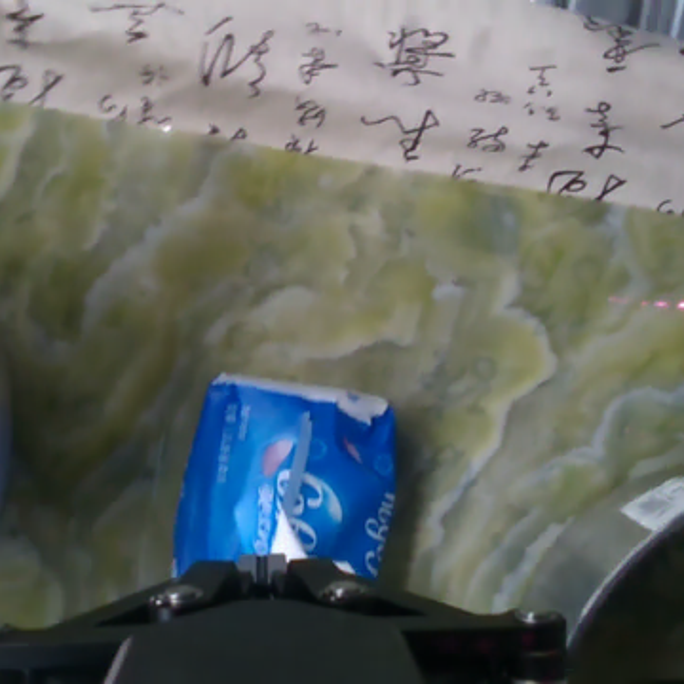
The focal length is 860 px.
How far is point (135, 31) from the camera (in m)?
0.43
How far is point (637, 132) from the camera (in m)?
0.46
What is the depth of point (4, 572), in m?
0.47
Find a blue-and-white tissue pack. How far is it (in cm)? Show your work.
Position in the image: (285, 493)
Endpoints: (188, 473), (393, 498)
Apparent span = √((393 − 188)² + (498 − 473)²) = 207 px
Actual span ≈ 10.5 cm
Depth = focal length × actual span ÷ apparent span = 860 × 10.5 ÷ 207 = 43.6 cm
